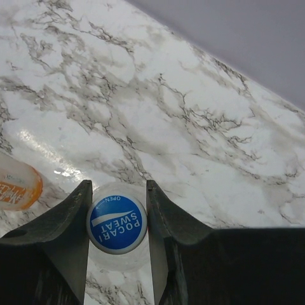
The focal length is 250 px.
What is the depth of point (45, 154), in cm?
37.2
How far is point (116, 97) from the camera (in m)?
0.395
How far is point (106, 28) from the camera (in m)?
0.434
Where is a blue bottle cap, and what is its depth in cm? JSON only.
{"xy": [116, 223], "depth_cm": 11.7}
